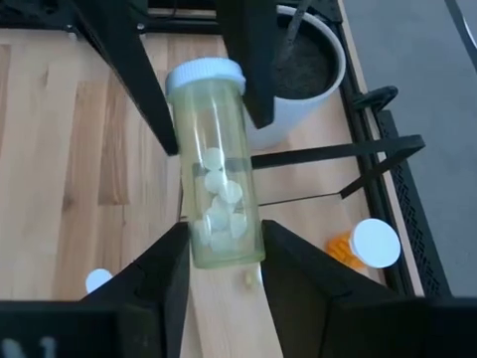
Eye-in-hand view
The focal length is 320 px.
What's the minimum gripper opening that fits around the pale yellow bottle at (205,81)? Tell me briefly. Answer: Somewhere near 2.1cm.
gripper aperture needed for the cap at (375,245)? Answer in a sentence. Answer: I'd say 4.6cm.
What's the depth to the pale yellow bottle at (205,81)? Answer in a sentence. Answer: Its depth is about 10.1cm.
Looking at this photo, what's the depth of the cap at (375,245)? Tell me briefly. Answer: About 29.8cm.
